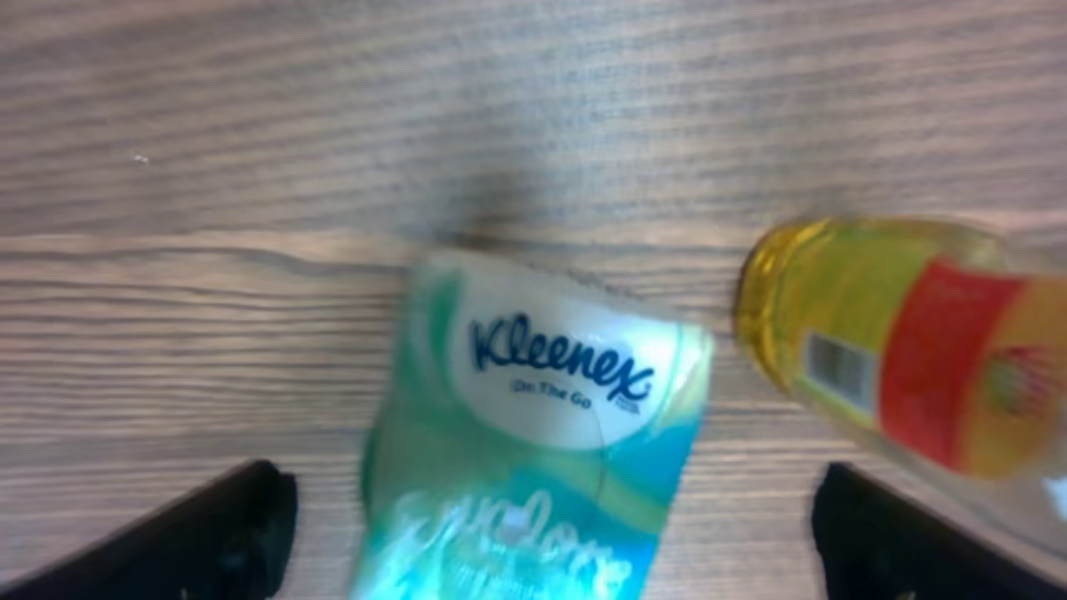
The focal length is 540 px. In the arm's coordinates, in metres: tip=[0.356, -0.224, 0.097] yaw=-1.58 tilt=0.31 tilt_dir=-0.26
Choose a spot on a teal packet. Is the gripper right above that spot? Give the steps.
Teal packet: pixel (539, 424)
Going straight down, the gripper lands at: (529, 492)
Offset right in the picture ≈ 0.001 m
Offset up in the picture ≈ 0.016 m
Picture right, in the arm's axes = (cos(yaw), sin(yaw)) = (cos(-1.58), sin(-1.58)) = (-0.009, -1.000)
Picture up, in the arm's axes = (-sin(yaw), cos(yaw)) = (1.000, -0.009)
Move = offset right × picture right + offset up × picture up = 0.001 × (-0.009, -1.000) + 0.016 × (1.000, -0.009) = (0.016, -0.001) m
Target = tip + move = (0.356, -0.224) + (0.016, -0.001) = (0.372, -0.225) m
Distance to move = √(0.016² + (-0.001)²) = 0.016 m
Lined up (within 0.02 m)? 0.016 < 0.02, so yes
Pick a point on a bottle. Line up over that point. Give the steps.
Bottle: pixel (902, 324)
Going straight down, the gripper lands at: (529, 492)
Offset right in the picture ≈ 0.088 m
Offset up in the picture ≈ 0.025 m
Picture right, in the arm's axes = (cos(yaw), sin(yaw)) = (cos(-1.58), sin(-1.58)) = (-0.009, -1.000)
Picture up, in the arm's axes = (-sin(yaw), cos(yaw)) = (1.000, -0.009)
Move = offset right × picture right + offset up × picture up = 0.088 × (-0.009, -1.000) + 0.025 × (1.000, -0.009) = (0.024, -0.088) m
Target = tip + move = (0.356, -0.224) + (0.024, -0.088) = (0.380, -0.312) m
Distance to move = √(0.024² + (-0.088)²) = 0.091 m
Lined up to begin with (within 0.02 m)? 0.091 ≥ 0.02, so no
